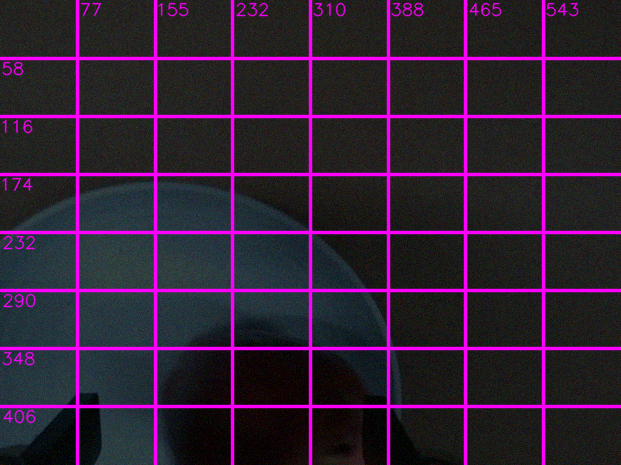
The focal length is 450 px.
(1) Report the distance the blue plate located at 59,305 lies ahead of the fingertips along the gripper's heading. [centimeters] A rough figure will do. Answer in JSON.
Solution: {"answer_cm": 3}
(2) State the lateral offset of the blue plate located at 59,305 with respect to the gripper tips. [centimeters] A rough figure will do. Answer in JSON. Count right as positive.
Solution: {"right_cm": -8}
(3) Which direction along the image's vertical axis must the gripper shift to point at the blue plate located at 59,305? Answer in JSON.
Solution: {"answer": "up"}
